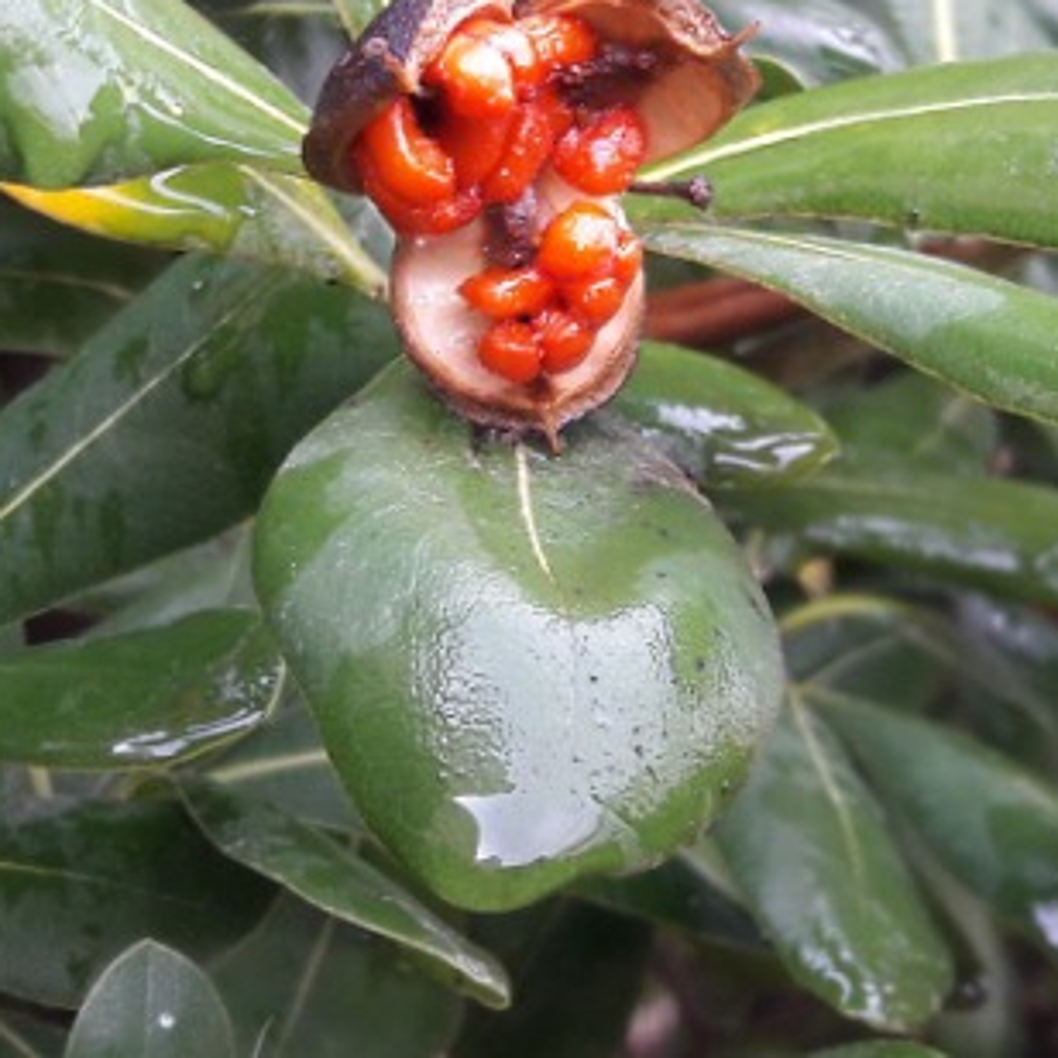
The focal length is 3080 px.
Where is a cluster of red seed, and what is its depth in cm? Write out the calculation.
Pixel: (499, 166)
Opposite edges: (475, 18), (561, 372)
Span in pixels = sqrt((561 - 475)^2 + (372 - 18)^2) = 364 px
True span ≈ 1.9 cm
Distance = focal length * true span / span in pixels = 3080 * 1.9 / 364 = 16.1 cm
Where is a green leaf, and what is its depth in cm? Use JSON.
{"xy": [1052, 352], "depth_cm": 15.6}
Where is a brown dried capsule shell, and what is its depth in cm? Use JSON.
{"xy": [661, 32], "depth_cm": 16.6}
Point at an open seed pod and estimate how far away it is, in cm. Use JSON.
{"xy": [523, 170], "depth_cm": 16.5}
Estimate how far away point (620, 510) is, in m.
0.161
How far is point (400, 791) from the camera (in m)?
0.145
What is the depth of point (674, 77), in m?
0.168
